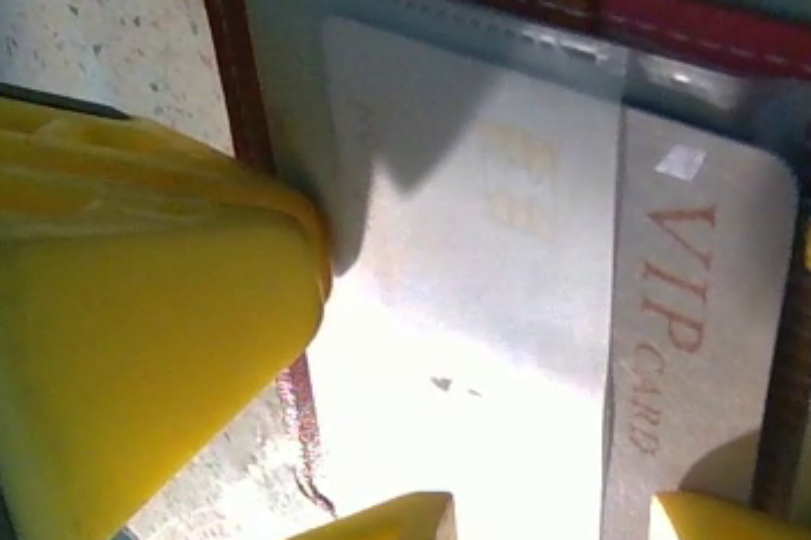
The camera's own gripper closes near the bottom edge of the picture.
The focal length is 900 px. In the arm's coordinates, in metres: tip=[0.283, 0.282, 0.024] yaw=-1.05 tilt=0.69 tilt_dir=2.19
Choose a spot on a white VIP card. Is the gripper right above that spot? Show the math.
White VIP card: at (708, 203)
Going straight down, the gripper lands at: (609, 480)
Gap right in the picture ~ 0.010 m
Gap up in the picture ~ 0.039 m
Picture right, in the arm's axes = (cos(yaw), sin(yaw)) = (cos(-1.05), sin(-1.05)) = (0.498, -0.867)
Picture up, in the arm's axes = (-sin(yaw), cos(yaw)) = (0.867, 0.498)
Move = gap right * picture right + gap up * picture up = 0.010 * (0.498, -0.867) + 0.039 * (0.867, 0.498) = (0.039, 0.011) m
Target = tip + move = (0.283, 0.282) + (0.039, 0.011) = (0.322, 0.293) m
Length of the move = sqrt(0.039**2 + 0.011**2) = 0.041 m
Lined up (within 0.02 m)? 0.041 >= 0.02, so no
